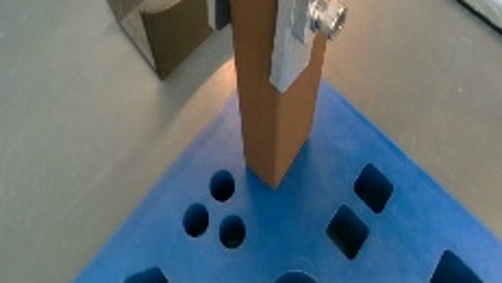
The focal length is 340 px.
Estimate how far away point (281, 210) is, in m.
0.241
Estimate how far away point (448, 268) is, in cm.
23.7
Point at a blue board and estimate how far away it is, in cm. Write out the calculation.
Location: (355, 227)
Opposite edges: (116, 234), (490, 234)
Span in pixels = 490 - 116 = 374 px
Physical span ≈ 25.7 cm
Distance from the camera = focal length · physical span / span in pixels = 340 · 25.7 / 374 = 23.4 cm
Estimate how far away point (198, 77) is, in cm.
34.9
